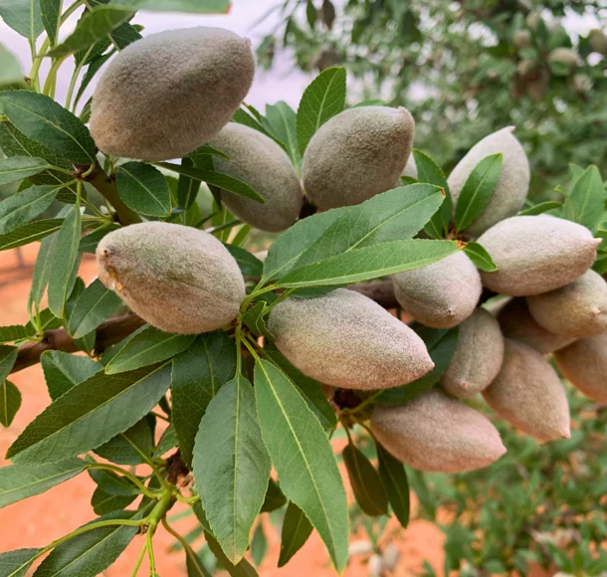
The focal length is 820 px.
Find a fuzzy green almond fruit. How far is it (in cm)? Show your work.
Pixel: (170, 92)
Endpoints: (93, 137), (250, 46)
Apparent size = √((250 - 93)² + (137 - 46)²) = 181 px
Real size ≈ 4.3 cm
Depth = focal length × real size / apparent size = 820 × 4.3 / 181 = 19.5 cm
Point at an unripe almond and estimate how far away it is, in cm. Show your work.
Pixel: (347, 342)
Endpoints: (270, 318), (433, 366)
Apparent size = √((433 - 270)² + (366 - 318)²) = 170 px
Real size ≈ 4.1 cm
Depth = focal length × real size / apparent size = 820 × 4.1 / 170 = 19.8 cm
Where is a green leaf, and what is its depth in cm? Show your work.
Pixel: (303, 459)
Endpoints: (261, 361), (344, 566)
Apparent size = √((344 - 261)² + (566 - 361)²) = 221 px
Real size ≈ 5.1 cm
Depth = focal length × real size / apparent size = 820 × 5.1 / 221 = 18.9 cm
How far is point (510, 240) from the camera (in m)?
0.25
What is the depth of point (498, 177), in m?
0.26
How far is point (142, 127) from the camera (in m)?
0.20
